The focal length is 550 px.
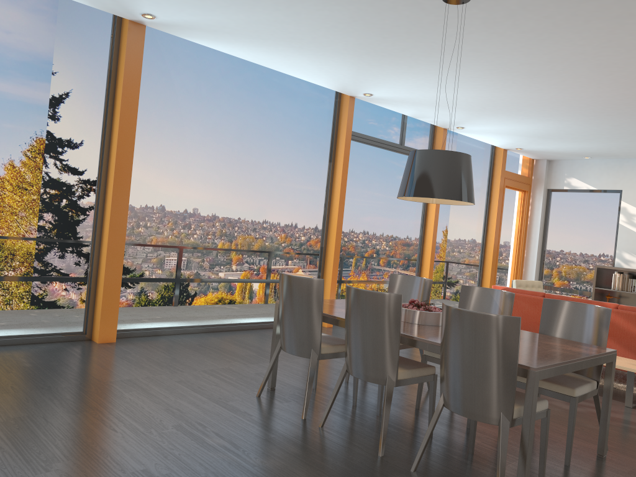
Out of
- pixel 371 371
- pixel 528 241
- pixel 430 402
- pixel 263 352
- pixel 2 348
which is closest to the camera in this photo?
pixel 371 371

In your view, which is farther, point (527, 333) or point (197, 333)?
point (197, 333)

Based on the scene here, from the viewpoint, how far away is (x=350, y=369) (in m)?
3.60

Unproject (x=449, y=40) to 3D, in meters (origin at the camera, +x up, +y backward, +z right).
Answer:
(1.77, -5.02, 1.20)

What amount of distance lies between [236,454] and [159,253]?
10.6 ft

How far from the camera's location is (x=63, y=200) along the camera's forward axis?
521 cm

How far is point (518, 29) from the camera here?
4.63 metres

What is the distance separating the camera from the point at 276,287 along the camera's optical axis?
706cm

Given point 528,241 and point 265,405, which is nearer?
point 265,405

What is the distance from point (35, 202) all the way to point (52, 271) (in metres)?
0.66

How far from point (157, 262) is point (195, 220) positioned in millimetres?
638

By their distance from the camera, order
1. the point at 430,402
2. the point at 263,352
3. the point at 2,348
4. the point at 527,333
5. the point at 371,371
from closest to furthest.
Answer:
the point at 371,371 < the point at 430,402 < the point at 527,333 < the point at 2,348 < the point at 263,352

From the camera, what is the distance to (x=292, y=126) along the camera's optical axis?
7051mm

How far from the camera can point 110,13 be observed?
17.7 feet

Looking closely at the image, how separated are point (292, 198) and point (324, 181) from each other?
62cm

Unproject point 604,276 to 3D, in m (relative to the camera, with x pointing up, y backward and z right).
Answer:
(-0.78, -9.93, 5.17)

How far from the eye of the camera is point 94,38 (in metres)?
5.30

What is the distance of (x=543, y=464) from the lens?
312 centimetres

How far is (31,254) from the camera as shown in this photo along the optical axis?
506 cm

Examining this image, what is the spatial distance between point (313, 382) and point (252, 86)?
12.2 ft

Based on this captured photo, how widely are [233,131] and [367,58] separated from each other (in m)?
1.78

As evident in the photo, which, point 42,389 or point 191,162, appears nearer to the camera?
point 42,389

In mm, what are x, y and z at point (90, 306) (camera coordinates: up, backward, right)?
(-718, -5429, -2244)
